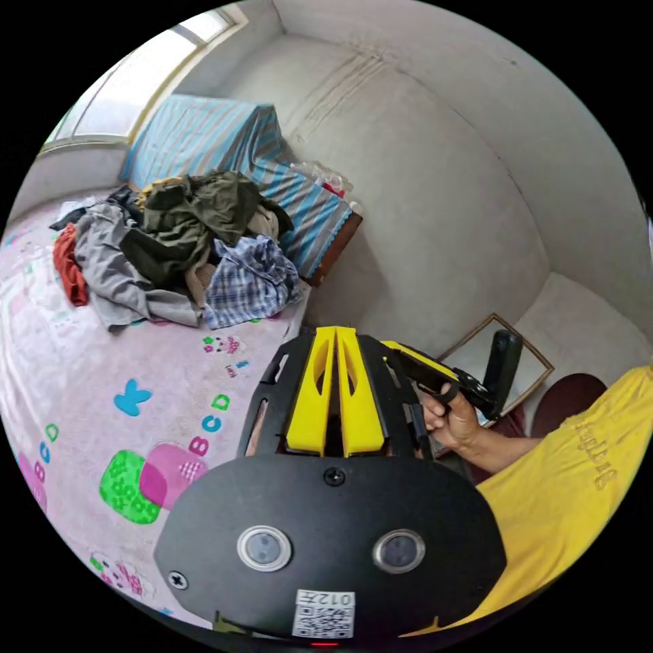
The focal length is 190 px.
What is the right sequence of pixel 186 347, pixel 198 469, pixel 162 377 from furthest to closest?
pixel 186 347 > pixel 162 377 > pixel 198 469

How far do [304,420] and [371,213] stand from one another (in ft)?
7.690

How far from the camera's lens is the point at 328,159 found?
1.573 metres

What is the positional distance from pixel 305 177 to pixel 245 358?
1.466m

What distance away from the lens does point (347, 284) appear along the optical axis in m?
2.404

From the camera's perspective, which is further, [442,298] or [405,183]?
[442,298]

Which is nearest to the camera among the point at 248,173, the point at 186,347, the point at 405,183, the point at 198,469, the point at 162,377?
the point at 198,469

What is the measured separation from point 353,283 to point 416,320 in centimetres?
111.0

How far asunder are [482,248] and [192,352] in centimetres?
309.1

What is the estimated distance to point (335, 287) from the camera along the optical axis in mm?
2422

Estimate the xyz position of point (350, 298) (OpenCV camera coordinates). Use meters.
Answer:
(0.281, -0.452, 2.504)

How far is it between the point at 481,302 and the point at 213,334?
331.5 cm

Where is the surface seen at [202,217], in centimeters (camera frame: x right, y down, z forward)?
(-61.6, -55.7, 70.6)

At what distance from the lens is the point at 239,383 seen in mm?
571

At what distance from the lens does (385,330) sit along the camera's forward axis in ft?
9.108

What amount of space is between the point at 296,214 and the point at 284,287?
2.543 ft

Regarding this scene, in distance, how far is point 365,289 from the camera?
2.430m

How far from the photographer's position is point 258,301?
3.054ft

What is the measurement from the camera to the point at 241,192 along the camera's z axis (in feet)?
2.849

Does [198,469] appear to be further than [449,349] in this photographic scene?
No

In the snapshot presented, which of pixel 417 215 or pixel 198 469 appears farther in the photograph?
pixel 417 215

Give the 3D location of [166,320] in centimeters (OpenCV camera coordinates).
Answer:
(-60.5, -4.6, 55.9)

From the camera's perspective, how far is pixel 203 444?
1.184 ft
